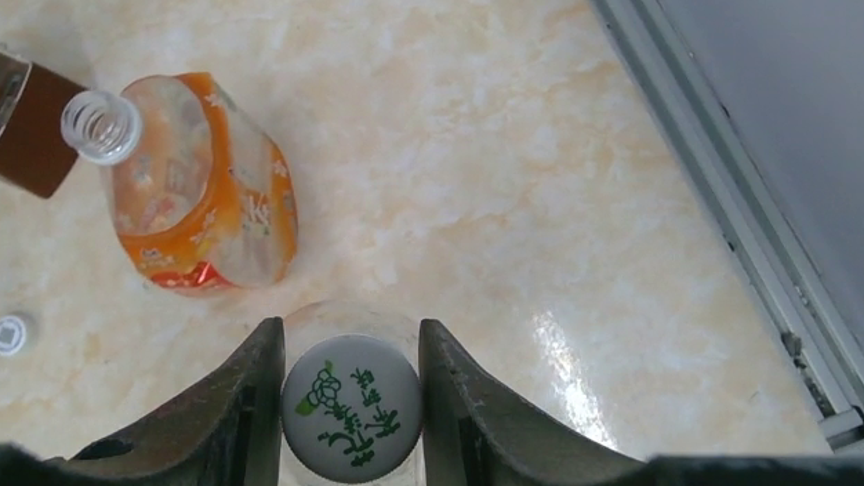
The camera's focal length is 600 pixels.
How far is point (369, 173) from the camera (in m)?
0.428
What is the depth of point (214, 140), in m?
0.292
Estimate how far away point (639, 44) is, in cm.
42.5
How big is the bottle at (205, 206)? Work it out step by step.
Physical size: about 12.5 cm
Opposite edges: (138, 81), (248, 286)
Size in pixels = sqrt((248 - 138)^2 + (286 - 81)^2) = 233 px
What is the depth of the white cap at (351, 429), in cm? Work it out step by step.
Physical size: about 2.8 cm
Opposite edges: (351, 334), (351, 482)
Size in pixels = 482 - 334 = 148 px
Distance = focal length * physical size / size in pixels = 600 * 2.8 / 148 = 11.4 cm
